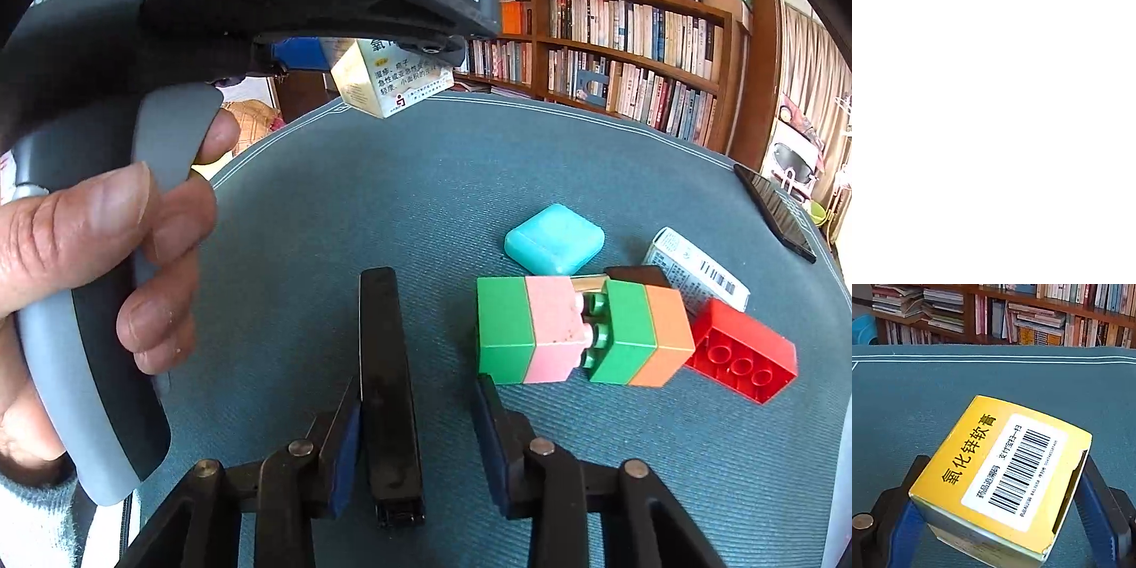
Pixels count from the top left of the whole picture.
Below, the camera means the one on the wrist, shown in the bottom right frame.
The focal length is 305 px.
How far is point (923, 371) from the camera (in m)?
0.380
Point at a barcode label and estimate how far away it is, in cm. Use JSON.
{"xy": [1015, 472], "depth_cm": 8.5}
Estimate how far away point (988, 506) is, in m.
0.078
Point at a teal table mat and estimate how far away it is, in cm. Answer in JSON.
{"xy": [857, 430], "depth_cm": 28.1}
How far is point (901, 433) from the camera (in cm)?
28.3
